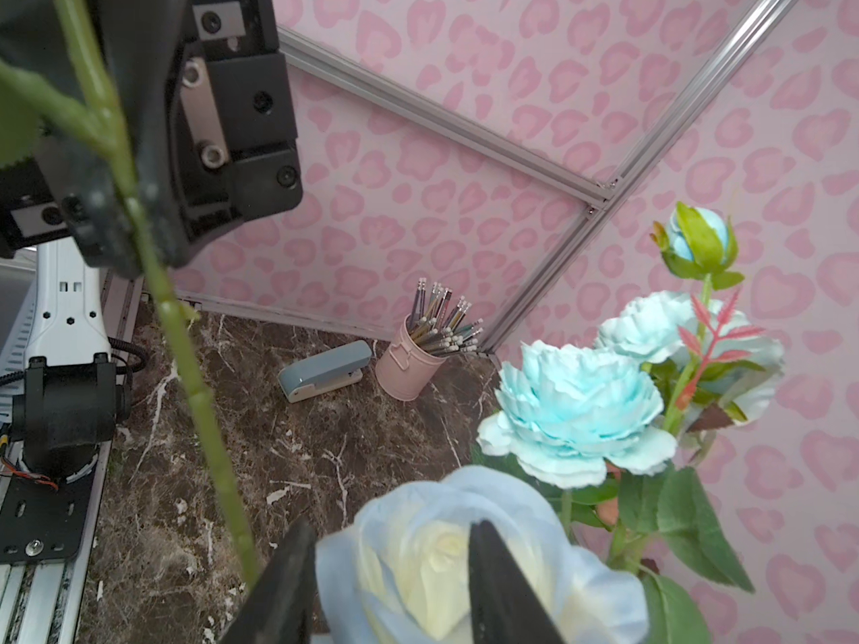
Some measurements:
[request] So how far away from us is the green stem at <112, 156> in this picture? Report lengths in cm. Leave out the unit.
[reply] 7.1
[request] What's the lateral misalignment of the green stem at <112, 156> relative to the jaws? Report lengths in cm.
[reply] left by 4.4
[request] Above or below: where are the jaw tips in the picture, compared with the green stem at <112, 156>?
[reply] below
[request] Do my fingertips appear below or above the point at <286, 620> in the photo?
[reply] above
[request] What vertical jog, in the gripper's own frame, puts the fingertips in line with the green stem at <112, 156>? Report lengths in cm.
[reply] up by 7.3
